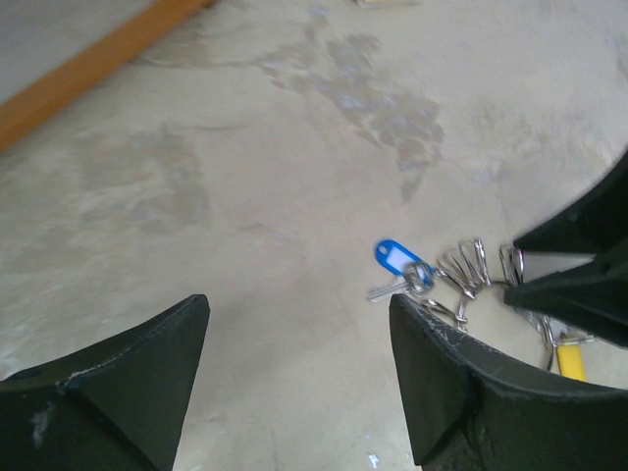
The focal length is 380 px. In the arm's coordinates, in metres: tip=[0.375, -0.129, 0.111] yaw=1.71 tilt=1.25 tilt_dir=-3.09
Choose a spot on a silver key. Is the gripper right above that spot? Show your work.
Silver key: at (415, 274)
Where the gripper would land: (264, 340)
Error right in the picture ≈ 0.107 m
Error up in the picture ≈ 0.051 m
Picture right, in the arm's axes = (cos(yaw), sin(yaw)) = (cos(1.71), sin(1.71)) = (-0.139, 0.990)
Picture up, in the arm's axes = (-sin(yaw), cos(yaw)) = (-0.990, -0.139)
Move = error right · picture right + error up · picture up = 0.107 · (-0.139, 0.990) + 0.051 · (-0.990, -0.139) = (-0.065, 0.099) m
Goal = tip + move = (0.375, -0.129) + (-0.065, 0.099) = (0.310, -0.030) m
Distance to move = √((-0.065)² + 0.099²) = 0.118 m
Lined up (within 0.02 m)? 0.118 ≥ 0.02, so no
